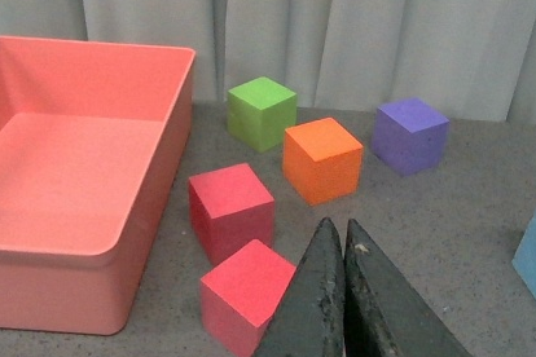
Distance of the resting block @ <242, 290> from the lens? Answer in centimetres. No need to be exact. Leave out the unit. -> 37
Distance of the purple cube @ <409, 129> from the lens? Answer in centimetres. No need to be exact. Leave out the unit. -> 56
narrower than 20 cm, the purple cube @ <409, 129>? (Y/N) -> Y.
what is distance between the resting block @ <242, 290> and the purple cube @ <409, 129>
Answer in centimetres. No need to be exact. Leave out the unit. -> 28
